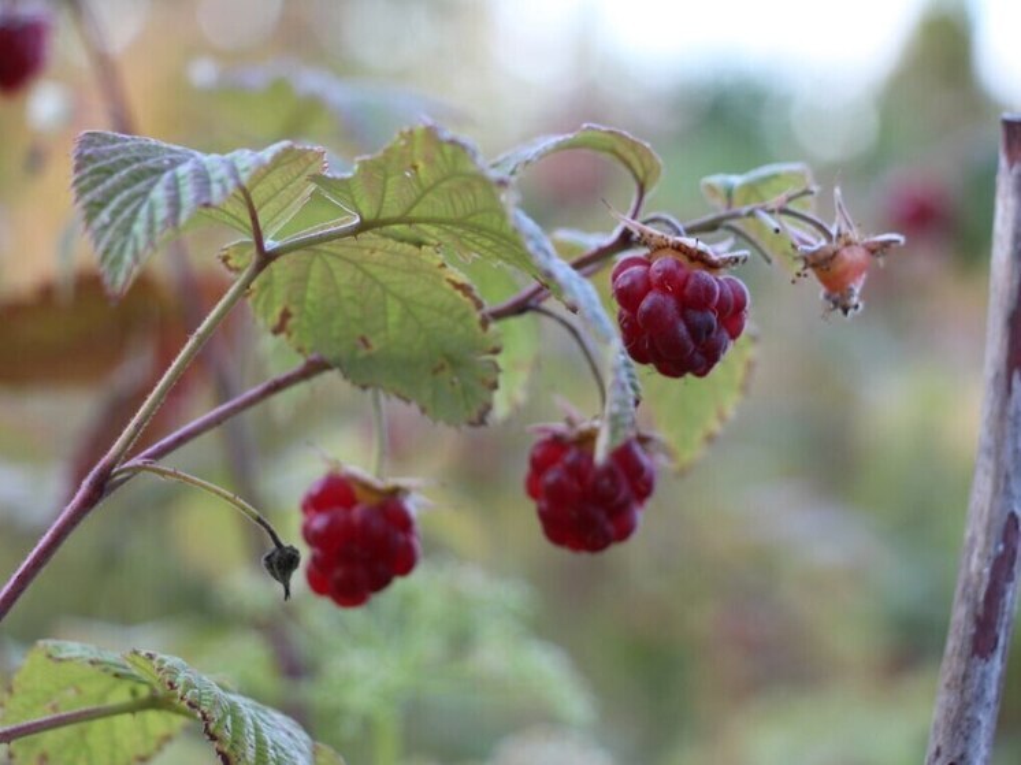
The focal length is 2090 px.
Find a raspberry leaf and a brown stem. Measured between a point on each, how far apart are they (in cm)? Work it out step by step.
Raspberry leaf: pixel (386, 322), depth: about 29.5 cm
Brown stem: pixel (234, 408), depth: about 28.3 cm
Difference in the image plane: about 2.3 cm
Depth difference = 29.5 - 28.3 = 1.2 cm
Straight-line distance = sqrt(difference in the image plane^2 + depth difference^2) = sqrt(2.3^2 + 1.2^2) = 2.6 cm
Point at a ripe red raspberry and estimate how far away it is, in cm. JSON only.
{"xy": [356, 538], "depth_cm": 32.5}
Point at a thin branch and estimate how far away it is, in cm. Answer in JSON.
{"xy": [627, 241], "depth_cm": 29.5}
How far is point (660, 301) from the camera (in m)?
0.270
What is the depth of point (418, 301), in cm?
29.0
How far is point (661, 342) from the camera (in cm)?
27.3
